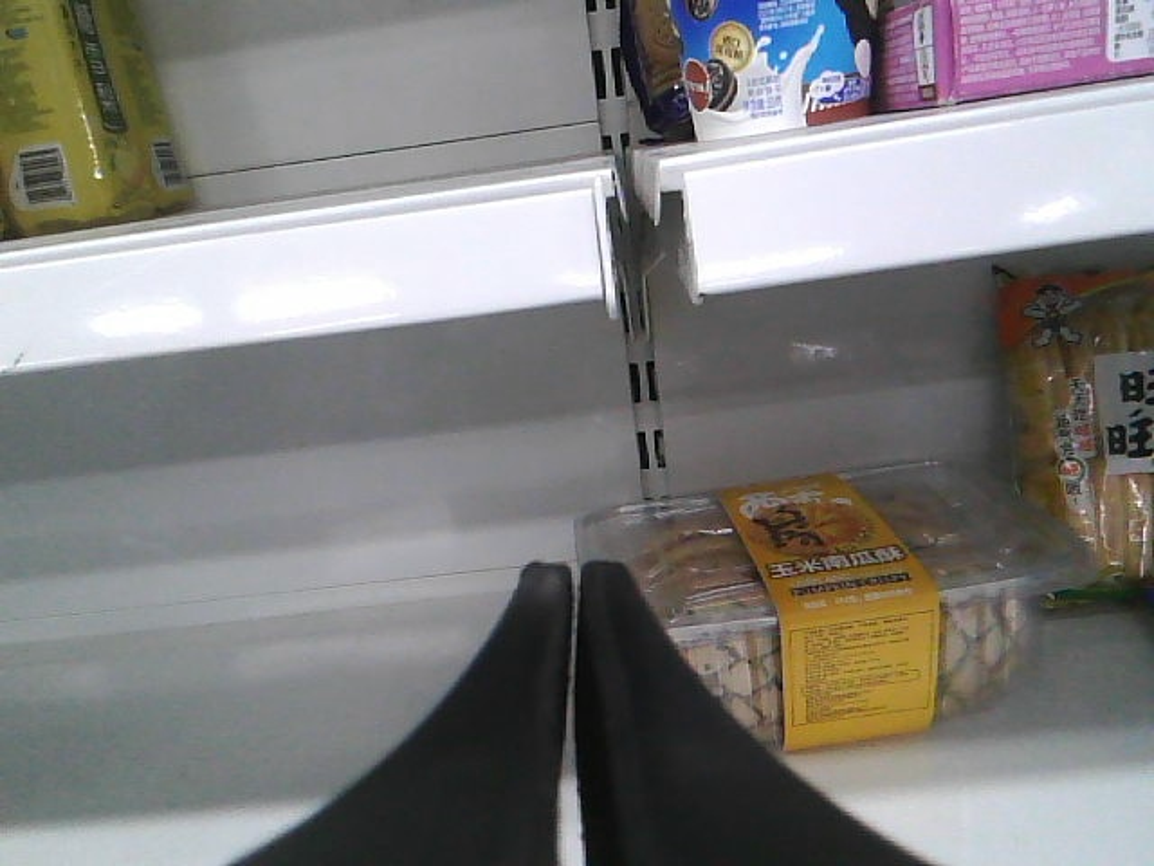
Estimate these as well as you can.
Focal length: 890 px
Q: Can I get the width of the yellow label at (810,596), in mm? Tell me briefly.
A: Around 81 mm across.
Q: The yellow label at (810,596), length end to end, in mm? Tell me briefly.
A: 159 mm, roughly.
